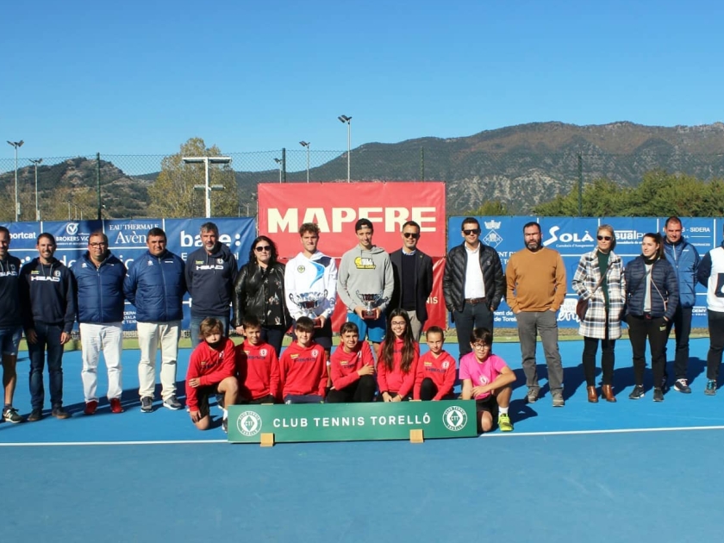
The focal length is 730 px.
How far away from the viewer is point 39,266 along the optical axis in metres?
7.09

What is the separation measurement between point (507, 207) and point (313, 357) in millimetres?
50161

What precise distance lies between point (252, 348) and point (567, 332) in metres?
8.18

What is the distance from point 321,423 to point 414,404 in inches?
31.4

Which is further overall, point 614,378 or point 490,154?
point 490,154

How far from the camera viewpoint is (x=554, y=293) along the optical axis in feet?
24.6

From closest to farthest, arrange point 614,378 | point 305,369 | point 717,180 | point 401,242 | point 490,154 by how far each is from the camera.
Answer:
point 305,369 → point 614,378 → point 401,242 → point 490,154 → point 717,180

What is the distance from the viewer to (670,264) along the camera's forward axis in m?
7.88

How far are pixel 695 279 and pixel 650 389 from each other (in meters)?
1.37

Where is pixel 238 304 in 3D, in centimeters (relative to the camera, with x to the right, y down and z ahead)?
(-123, 33, 728)

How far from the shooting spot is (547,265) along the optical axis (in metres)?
7.41

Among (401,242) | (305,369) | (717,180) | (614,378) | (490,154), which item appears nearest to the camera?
(305,369)

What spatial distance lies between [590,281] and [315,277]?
9.40ft

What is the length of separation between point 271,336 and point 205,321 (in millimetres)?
799

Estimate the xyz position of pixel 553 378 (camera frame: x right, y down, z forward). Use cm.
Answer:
(197, 110, 748)

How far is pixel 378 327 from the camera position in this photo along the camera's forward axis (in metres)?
7.40

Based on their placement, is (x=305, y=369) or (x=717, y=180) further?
(x=717, y=180)

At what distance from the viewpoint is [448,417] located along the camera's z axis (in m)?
6.19

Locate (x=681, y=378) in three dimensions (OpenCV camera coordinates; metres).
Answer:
(3.58, 1.20, 8.13)

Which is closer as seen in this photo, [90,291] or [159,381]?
[90,291]

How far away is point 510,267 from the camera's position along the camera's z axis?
24.9 feet

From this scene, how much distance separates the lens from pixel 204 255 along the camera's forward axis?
24.6ft

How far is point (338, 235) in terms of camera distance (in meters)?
12.5
